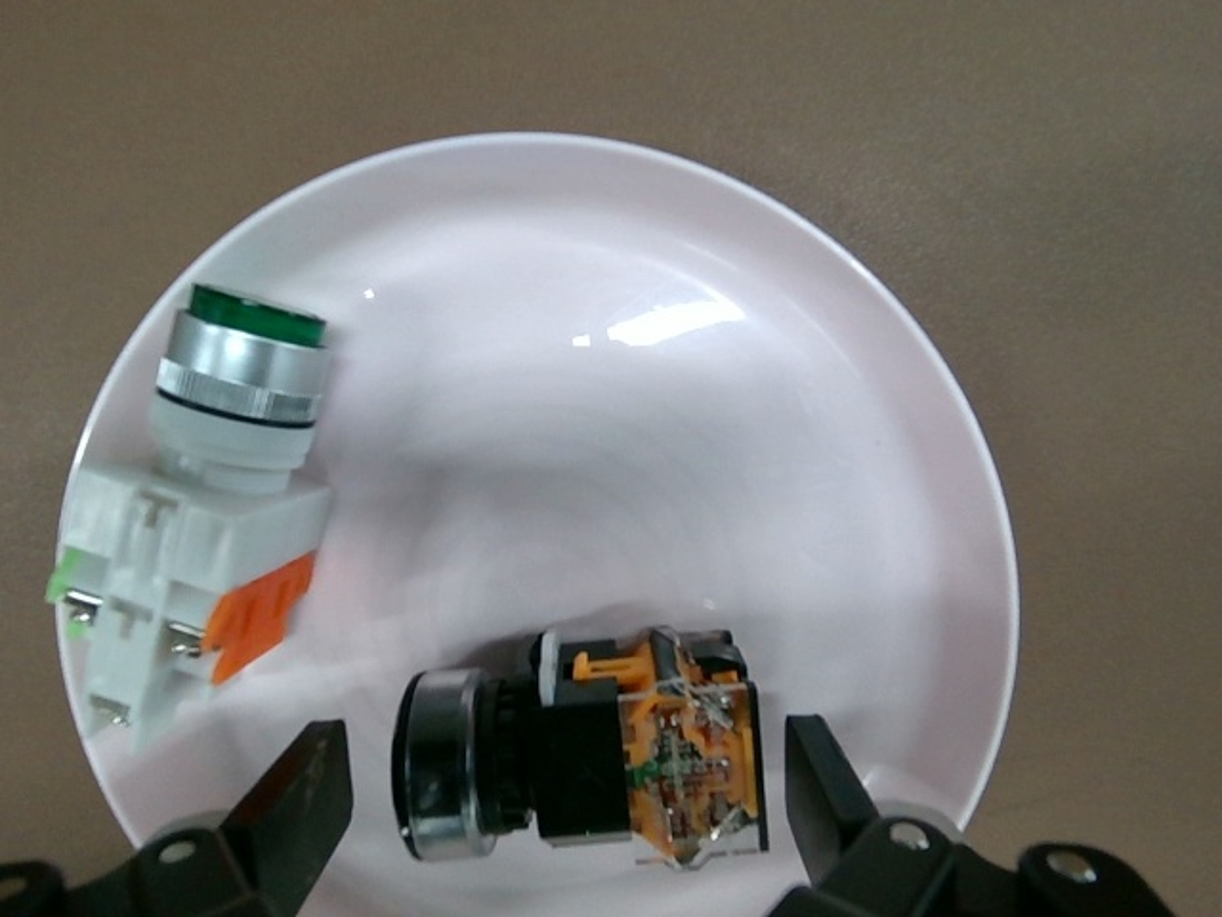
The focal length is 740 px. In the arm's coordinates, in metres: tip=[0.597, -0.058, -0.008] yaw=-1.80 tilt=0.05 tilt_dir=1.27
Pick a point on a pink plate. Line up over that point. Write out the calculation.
Pink plate: at (898, 363)
Where the gripper would land: (566, 730)
Error right in the image ≈ 0.066 m
Error up in the image ≈ 0.080 m
Image right, in the arm's axes = (cos(yaw), sin(yaw)) = (cos(-1.80), sin(-1.80)) = (-0.227, -0.974)
Image up, in the arm's axes = (-sin(yaw), cos(yaw)) = (0.974, -0.227)
Move = error right × image right + error up × image up = 0.066 × (-0.227, -0.974) + 0.080 × (0.974, -0.227) = (0.063, -0.082) m
Target = tip + move = (0.597, -0.058) + (0.063, -0.082) = (0.660, -0.140) m
Distance to move = √(0.063² + (-0.082)²) = 0.103 m
Lined up to begin with (within 0.02 m)? 0.103 ≥ 0.02, so no
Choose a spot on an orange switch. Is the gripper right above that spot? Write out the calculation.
Orange switch: at (592, 755)
Where the gripper would land: (566, 730)
Error right in the image ≈ 0.008 m
Error up in the image ≈ 0.009 m, after correcting for the viewing angle (in raw pixels, the point is below the landing spot)
Image right, in the arm's axes = (cos(yaw), sin(yaw)) = (cos(-1.80), sin(-1.80)) = (-0.227, -0.974)
Image up, in the arm's axes = (-sin(yaw), cos(yaw)) = (0.974, -0.227)
Move = error right × image right + error up × image up = 0.008 × (-0.227, -0.974) + 0.009 × (0.974, -0.227) = (0.007, -0.010) m
Target = tip + move = (0.597, -0.058) + (0.007, -0.010) = (0.604, -0.068) m
Distance to move = √(0.007² + (-0.010)²) = 0.012 m
Lined up (within 0.02 m)? 0.012 < 0.02, so yes
